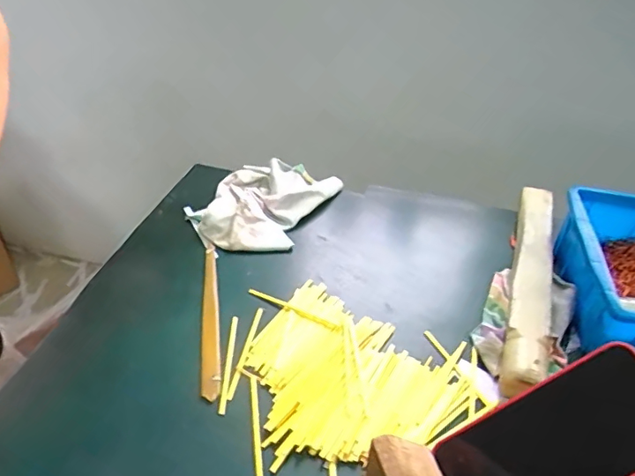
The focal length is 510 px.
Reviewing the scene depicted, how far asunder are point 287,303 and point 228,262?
9.5 cm

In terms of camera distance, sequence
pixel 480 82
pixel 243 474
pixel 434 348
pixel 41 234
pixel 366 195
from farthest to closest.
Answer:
pixel 41 234 → pixel 480 82 → pixel 366 195 → pixel 434 348 → pixel 243 474

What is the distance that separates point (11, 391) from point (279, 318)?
9.68 inches

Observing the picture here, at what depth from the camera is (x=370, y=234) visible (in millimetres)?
650

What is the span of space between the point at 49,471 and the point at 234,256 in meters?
0.272

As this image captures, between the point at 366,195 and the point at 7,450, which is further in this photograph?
the point at 366,195

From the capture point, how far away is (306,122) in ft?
5.366

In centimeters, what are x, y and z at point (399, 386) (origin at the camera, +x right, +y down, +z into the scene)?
(7.3, 13.2, 45.6)

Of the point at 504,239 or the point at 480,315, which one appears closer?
the point at 480,315

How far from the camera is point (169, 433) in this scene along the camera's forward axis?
16.65 inches

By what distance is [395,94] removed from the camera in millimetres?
1274

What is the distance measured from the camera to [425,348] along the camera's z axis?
499 mm

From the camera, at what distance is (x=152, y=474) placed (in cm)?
39.6

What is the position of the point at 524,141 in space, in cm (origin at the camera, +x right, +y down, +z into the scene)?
(45.7, -21.3, 113.2)

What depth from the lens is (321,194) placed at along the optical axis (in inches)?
26.27

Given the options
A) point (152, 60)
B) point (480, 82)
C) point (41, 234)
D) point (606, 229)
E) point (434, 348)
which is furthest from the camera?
point (152, 60)

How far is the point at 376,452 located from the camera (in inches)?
13.71

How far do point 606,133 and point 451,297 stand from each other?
1.956 ft

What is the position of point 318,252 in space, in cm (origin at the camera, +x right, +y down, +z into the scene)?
(0.2, 1.7, 60.7)

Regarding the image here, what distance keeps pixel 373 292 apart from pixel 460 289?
10.1 centimetres

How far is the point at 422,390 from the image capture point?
0.456 metres

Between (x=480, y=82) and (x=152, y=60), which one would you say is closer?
(x=480, y=82)

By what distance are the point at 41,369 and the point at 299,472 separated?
0.258m
